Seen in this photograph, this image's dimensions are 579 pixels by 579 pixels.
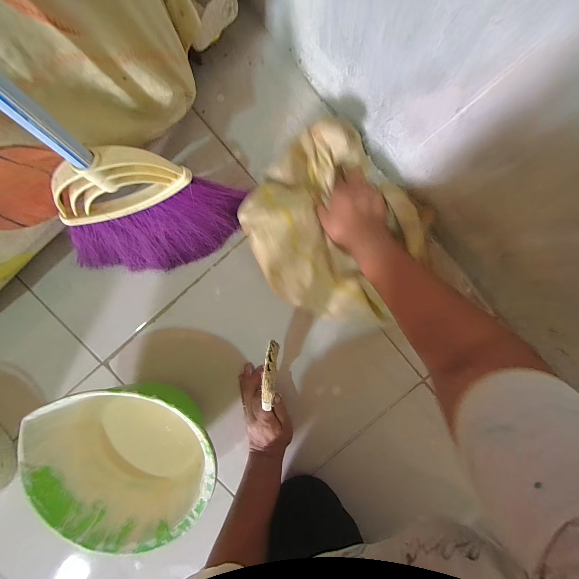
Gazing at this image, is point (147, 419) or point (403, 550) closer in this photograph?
point (403, 550)

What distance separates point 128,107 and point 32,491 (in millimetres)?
494

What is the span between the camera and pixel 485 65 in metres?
0.233

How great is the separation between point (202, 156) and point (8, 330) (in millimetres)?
445

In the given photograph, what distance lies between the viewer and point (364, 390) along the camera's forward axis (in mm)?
494

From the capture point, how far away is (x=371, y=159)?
0.452m

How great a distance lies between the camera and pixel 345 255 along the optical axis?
437mm

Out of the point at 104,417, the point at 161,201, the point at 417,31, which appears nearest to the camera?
the point at 417,31

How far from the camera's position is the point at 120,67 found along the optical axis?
23.8 centimetres

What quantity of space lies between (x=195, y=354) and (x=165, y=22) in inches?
17.80

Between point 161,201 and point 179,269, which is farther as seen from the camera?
point 179,269

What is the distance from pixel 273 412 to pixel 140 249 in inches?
12.82

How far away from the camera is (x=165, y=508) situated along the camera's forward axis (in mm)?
414

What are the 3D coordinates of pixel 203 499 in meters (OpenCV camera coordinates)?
(-0.117, 0.287, 0.365)

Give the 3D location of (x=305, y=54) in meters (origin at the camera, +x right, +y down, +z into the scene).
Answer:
(0.025, -0.364, 0.413)

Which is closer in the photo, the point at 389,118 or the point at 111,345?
the point at 389,118

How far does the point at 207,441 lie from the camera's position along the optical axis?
357 millimetres

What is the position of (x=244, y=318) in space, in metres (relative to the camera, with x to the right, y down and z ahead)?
(-0.078, 0.051, 0.470)

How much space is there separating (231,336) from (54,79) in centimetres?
37.3

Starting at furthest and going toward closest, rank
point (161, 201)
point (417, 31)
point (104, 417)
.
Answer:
point (104, 417)
point (161, 201)
point (417, 31)

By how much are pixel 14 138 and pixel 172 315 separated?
300 millimetres

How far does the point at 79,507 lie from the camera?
1.245 feet

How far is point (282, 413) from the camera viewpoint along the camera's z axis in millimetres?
435
